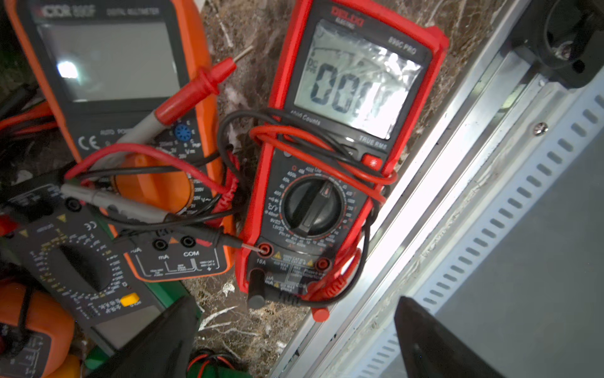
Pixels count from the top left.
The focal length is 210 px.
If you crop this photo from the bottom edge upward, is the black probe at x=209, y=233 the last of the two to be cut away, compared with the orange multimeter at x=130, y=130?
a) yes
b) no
b) no
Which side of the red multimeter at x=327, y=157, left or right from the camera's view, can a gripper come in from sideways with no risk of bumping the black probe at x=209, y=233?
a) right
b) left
a) right
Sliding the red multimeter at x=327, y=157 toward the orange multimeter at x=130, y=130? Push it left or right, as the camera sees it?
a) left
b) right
a) left
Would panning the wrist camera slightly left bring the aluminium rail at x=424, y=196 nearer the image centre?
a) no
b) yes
a) no
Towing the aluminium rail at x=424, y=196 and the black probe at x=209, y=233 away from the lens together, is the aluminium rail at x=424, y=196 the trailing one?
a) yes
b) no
b) no
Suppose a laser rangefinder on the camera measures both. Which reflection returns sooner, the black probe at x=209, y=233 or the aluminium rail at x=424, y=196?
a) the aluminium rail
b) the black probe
b) the black probe
